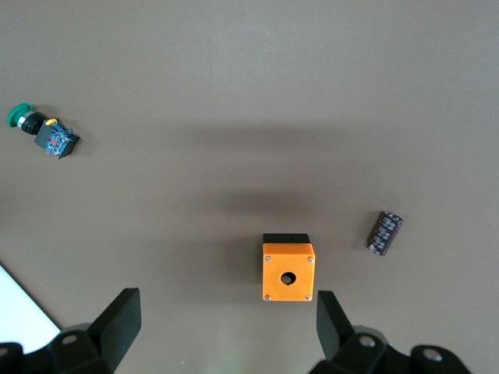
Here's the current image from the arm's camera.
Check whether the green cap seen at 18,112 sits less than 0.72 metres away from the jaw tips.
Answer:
Yes
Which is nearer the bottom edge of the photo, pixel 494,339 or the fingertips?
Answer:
Pixel 494,339
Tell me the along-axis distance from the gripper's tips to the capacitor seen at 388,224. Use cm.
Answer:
Around 26.9 centimetres
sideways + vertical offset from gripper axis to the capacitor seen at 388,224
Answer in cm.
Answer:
21.2 centimetres right, 2.4 centimetres down
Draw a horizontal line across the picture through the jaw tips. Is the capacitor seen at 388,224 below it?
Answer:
No
